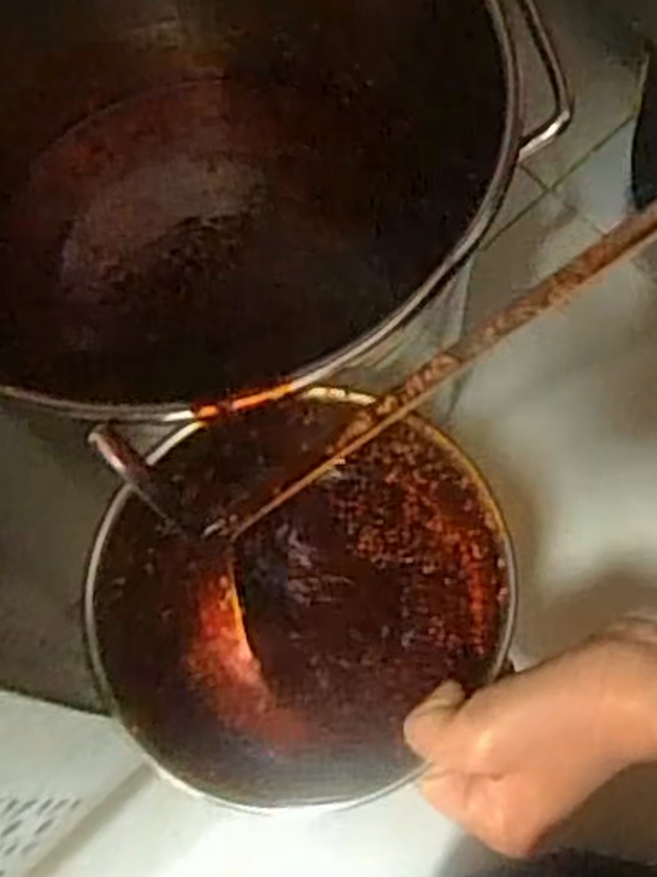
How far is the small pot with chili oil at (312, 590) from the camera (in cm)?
43.2
